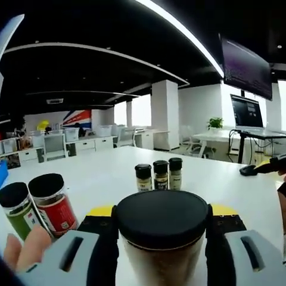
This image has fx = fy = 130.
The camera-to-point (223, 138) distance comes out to 5.7 feet.
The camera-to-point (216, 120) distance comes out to 7.9 feet.
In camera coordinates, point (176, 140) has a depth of 14.5 feet.
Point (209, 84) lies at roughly 13.2 feet from the camera.
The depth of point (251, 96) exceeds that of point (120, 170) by 6.6 feet.
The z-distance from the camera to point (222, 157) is 9.0 feet.
